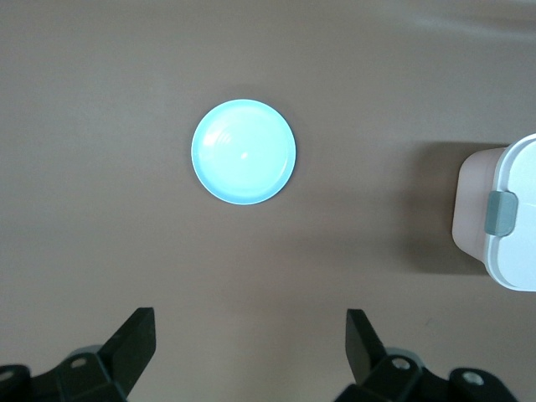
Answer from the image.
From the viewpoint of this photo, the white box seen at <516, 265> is 48.2 cm away.
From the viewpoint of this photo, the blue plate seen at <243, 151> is 59.2 cm away.
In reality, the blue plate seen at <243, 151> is 18.9 cm wide.
